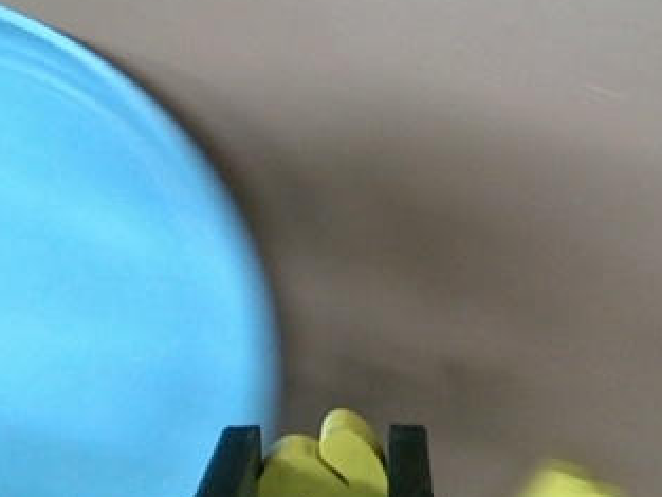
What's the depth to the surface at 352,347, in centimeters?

About 24.8 centimeters.

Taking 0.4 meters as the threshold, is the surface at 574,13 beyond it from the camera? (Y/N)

N.

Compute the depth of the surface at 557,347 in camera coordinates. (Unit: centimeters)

About 23.9 centimeters.

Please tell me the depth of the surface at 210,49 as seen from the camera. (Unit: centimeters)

About 23.0 centimeters.

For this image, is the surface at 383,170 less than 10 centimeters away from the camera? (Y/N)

N.

